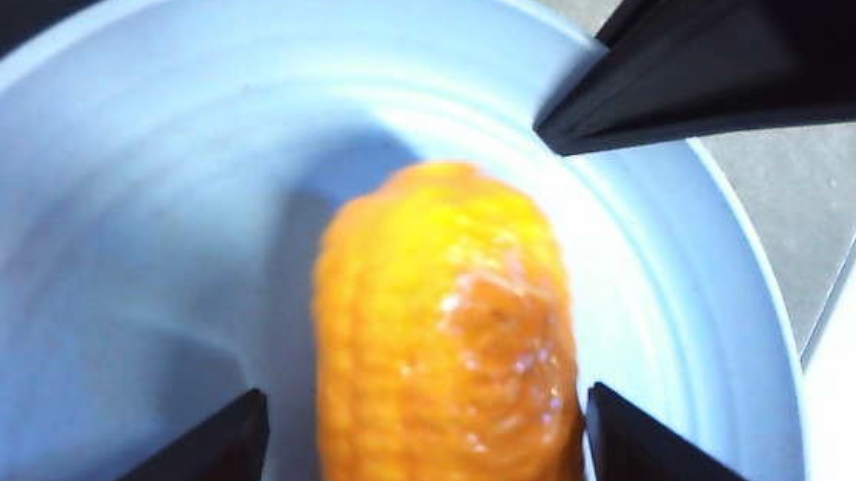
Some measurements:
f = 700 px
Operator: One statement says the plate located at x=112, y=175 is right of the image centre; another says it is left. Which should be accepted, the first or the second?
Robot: the second
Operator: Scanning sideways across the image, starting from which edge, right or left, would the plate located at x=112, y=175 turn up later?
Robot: right
